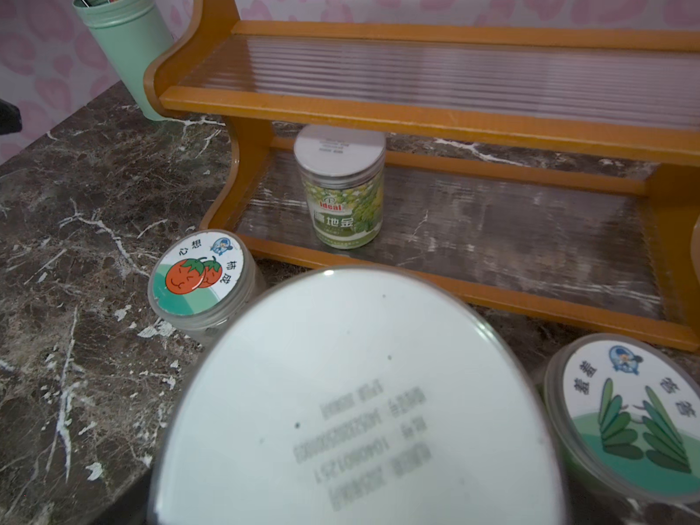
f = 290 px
### Estimate the true distance between the surface at <627, 24> and the surface at <638, 74>. Give it in mm.
284

### Which of the two, the surface at <31, 440> or the surface at <638, 74>, is further from the camera?
surface at <31, 440>

### The surface at <298, 307> and the surface at <627, 24>: which is further from the camera?
surface at <627, 24>

### Estimate the extra distance from the camera to the surface at <347, 141> compared with the surface at <401, 392>. Give it in mm.
203

### Would you say the surface at <366, 137> sits under 620 millimeters away from the camera?
yes

